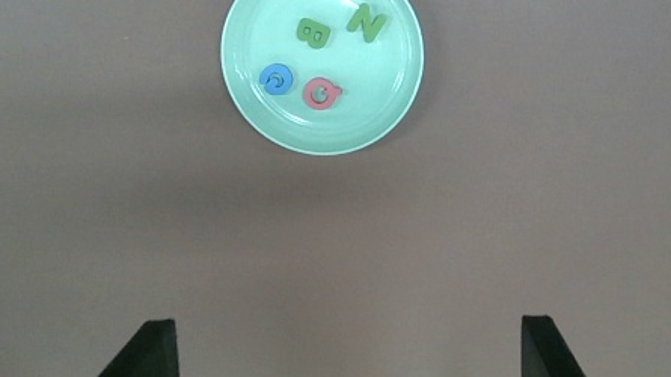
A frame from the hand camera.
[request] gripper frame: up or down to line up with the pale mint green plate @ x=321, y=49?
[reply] up
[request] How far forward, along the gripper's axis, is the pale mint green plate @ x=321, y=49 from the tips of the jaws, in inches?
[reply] 17.2 in
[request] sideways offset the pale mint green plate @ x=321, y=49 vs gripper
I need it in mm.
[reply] left 52 mm
